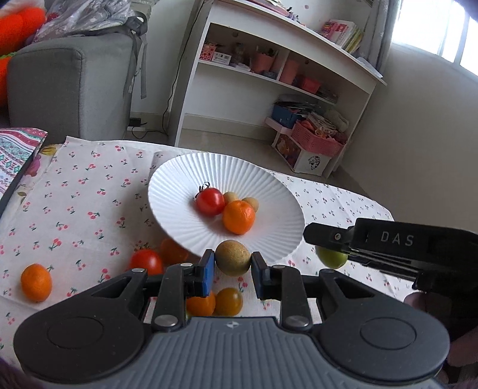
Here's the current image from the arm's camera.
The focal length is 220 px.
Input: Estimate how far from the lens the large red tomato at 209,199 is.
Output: Approximately 29.1 cm.
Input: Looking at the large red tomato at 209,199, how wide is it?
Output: Approximately 3.9 cm.
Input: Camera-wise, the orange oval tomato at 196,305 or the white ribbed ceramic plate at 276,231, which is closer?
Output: The orange oval tomato.
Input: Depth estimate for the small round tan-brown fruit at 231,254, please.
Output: Approximately 14.2 cm.
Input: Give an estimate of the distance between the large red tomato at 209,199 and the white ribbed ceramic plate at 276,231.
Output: Approximately 9.8 cm.
